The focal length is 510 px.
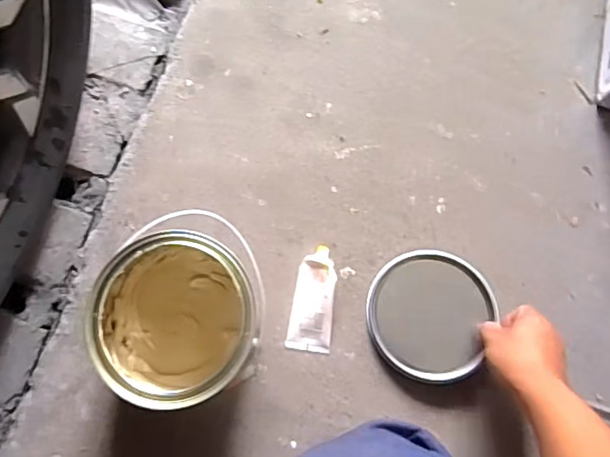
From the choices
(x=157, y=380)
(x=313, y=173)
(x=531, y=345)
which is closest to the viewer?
(x=531, y=345)

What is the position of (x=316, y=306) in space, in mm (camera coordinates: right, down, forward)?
(13, 89, 628)

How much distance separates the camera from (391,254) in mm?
664

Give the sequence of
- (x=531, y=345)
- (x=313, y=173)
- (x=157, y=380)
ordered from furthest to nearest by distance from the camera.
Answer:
(x=313, y=173)
(x=157, y=380)
(x=531, y=345)

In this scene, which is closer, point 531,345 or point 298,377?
point 531,345

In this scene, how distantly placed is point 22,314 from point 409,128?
0.566 m

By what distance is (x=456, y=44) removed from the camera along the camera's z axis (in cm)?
73.3

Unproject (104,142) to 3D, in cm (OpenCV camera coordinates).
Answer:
(-28.3, -12.2, 70.1)

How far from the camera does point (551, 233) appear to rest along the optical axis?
0.688m

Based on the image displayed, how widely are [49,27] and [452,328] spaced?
57.8 cm

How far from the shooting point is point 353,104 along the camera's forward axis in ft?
2.299

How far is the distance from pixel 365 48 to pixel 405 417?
48.3 cm

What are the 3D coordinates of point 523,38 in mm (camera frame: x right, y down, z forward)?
(320, -281, 742)

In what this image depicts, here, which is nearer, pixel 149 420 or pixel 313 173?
pixel 149 420

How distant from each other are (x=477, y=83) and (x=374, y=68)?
5.79 inches

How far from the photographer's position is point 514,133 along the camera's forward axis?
710mm

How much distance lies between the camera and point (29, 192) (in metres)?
0.596

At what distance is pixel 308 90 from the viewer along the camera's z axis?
27.47 inches

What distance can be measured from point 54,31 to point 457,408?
0.630 m

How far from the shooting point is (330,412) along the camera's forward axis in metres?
0.628

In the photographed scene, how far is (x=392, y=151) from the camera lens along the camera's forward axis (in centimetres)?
69.2

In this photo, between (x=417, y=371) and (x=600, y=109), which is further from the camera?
(x=600, y=109)

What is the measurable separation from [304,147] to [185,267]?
21.9 centimetres
